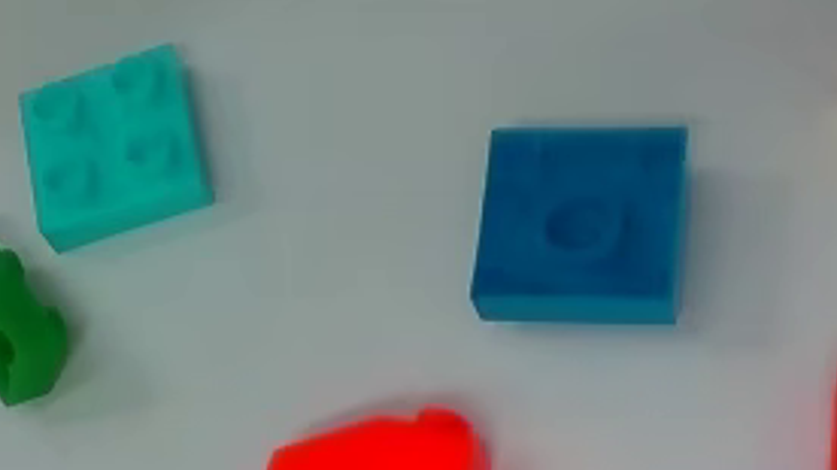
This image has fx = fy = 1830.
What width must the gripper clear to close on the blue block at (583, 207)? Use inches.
1.3 in
